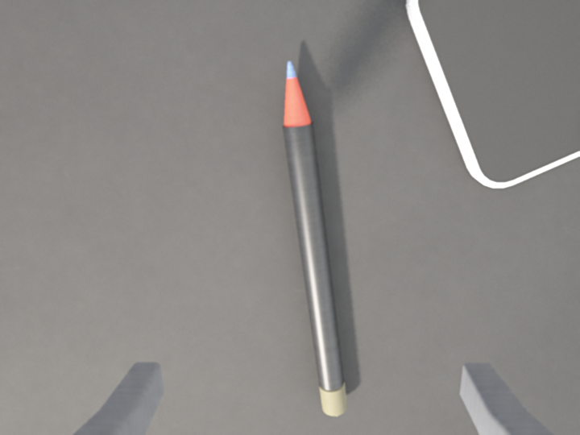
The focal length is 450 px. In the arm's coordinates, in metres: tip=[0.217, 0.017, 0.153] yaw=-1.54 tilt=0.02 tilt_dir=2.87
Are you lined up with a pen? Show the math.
Pen: at (313, 246)
Where the gripper would land: (309, 283)
Error right in the image ≈ 0.001 m
Error up in the image ≈ 0.016 m
Image right, in the arm's axes = (cos(yaw), sin(yaw)) = (cos(-1.54), sin(-1.54)) = (0.031, -1.000)
Image up, in the arm's axes = (-sin(yaw), cos(yaw)) = (1.000, 0.031)
Move = error right · image right + error up · image up = 0.001 · (0.031, -1.000) + 0.016 · (1.000, 0.031) = (0.016, -0.001) m
New position = tip + move = (0.217, 0.017) + (0.016, -0.001) = (0.233, 0.016) m
Distance to move = √(0.016² + (-0.001)²) = 0.016 m
Lined up (within 0.02 m)? 0.016 < 0.02, so yes
